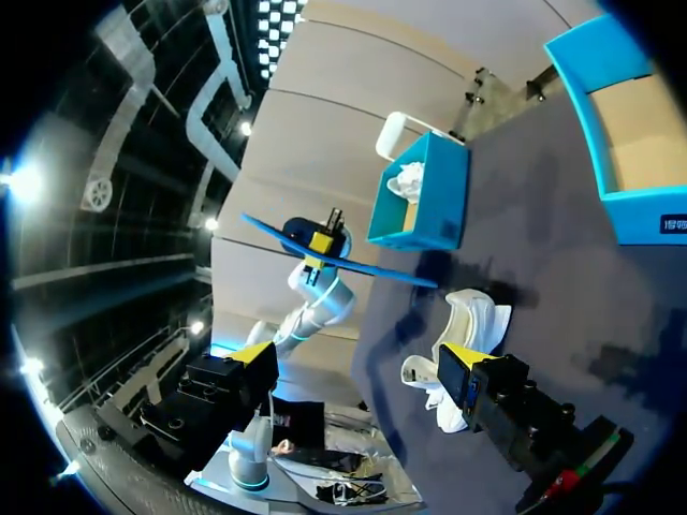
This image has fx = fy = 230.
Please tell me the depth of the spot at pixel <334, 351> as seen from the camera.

Approx. 2.21 meters.

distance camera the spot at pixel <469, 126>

Approx. 1.71 meters.

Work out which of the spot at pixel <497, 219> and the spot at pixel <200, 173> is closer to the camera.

The spot at pixel <497, 219>.

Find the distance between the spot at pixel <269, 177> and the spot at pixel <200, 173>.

Approx. 4.15 meters.

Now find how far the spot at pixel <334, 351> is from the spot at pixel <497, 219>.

Approx. 2.13 meters.

